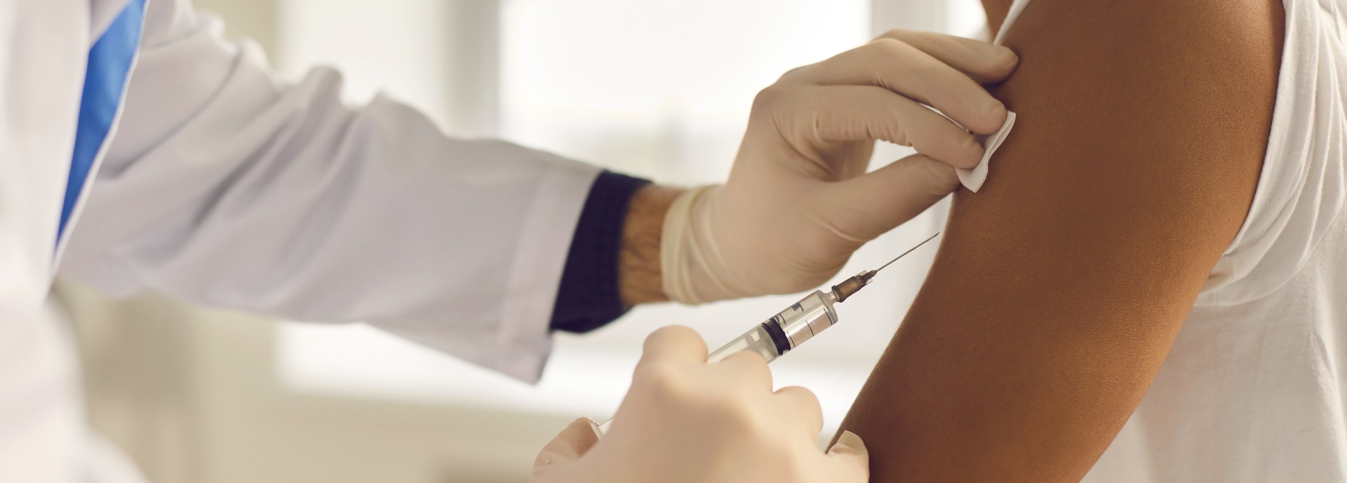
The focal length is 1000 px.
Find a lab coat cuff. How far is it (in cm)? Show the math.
Pixel: (540, 272)
Opposite edges: (511, 374), (570, 162)
Span in pixels = √((570 - 511)² + (374 - 162)²) = 220 px
Real span ≈ 10.6 cm
Depth = focal length · real span / span in pixels = 1000 · 10.6 / 220 = 48.2 cm
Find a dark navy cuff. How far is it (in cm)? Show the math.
Pixel: (595, 257)
Opposite edges: (577, 331), (617, 174)
Span in pixels = √((617 - 577)² + (331 - 174)²) = 162 px
Real span ≈ 7.8 cm
Depth = focal length · real span / span in pixels = 1000 · 7.8 / 162 = 48.1 cm
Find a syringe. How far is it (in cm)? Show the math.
Pixel: (795, 323)
Opposite edges: (598, 433), (938, 234)
Span in pixels = √((938 - 598)² + (433 - 234)²) = 394 px
Real span ≈ 12.3 cm
Depth = focal length · real span / span in pixels = 1000 · 12.3 / 394 = 31.2 cm
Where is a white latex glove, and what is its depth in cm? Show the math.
Pixel: (830, 160)
Opposite edges: (666, 289), (1002, 48)
Span in pixels = √((1002 - 666)² + (289 - 48)²) = 413 px
Real span ≈ 15.9 cm
Depth = focal length · real span / span in pixels = 1000 · 15.9 / 413 = 38.5 cm
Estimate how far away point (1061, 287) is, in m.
0.275
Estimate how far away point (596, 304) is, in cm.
48.4
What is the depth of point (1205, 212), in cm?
27.0
